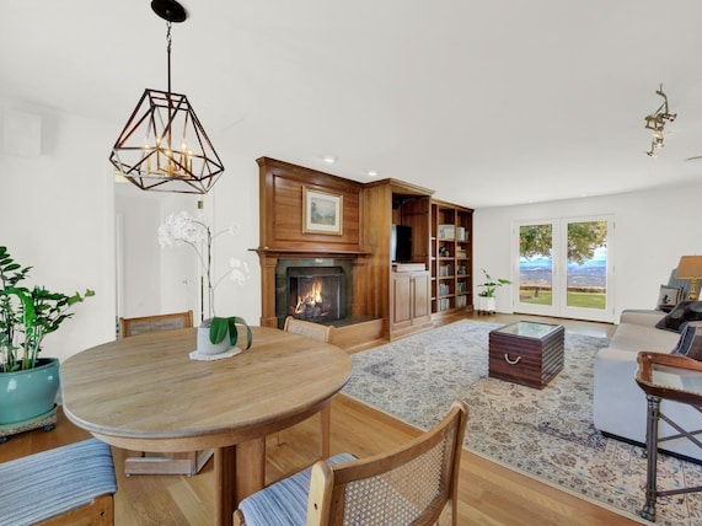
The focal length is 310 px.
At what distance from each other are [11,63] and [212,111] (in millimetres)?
1090

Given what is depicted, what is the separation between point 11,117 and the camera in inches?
87.8

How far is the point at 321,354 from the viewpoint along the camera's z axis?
1514 millimetres

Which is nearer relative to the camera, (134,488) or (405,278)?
(134,488)

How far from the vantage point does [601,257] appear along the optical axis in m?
5.70

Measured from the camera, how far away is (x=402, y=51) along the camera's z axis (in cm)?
170

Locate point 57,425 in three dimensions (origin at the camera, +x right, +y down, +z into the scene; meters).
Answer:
(-2.09, 1.16, 2.22)

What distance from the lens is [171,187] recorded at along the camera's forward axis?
5.76 ft

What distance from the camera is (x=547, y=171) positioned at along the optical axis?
159 inches

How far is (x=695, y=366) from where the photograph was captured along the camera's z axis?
144 cm

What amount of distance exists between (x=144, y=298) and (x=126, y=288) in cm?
27

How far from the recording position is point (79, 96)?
2.22 meters

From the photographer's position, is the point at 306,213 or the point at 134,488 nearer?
the point at 134,488

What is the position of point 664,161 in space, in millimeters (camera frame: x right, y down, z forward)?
(3673, -1188, 3644)

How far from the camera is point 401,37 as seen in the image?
5.23 ft

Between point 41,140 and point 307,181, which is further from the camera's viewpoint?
point 307,181

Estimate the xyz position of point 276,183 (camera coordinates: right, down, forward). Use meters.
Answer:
(-0.87, -0.93, 3.65)

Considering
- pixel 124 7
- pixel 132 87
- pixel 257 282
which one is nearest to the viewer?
pixel 124 7

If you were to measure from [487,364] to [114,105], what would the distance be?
4.19 metres

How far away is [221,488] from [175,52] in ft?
7.04

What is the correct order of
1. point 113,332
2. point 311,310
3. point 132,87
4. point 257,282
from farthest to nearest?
point 311,310 > point 257,282 > point 113,332 > point 132,87

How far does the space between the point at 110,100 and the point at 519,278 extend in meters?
7.11

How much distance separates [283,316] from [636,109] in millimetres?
3728
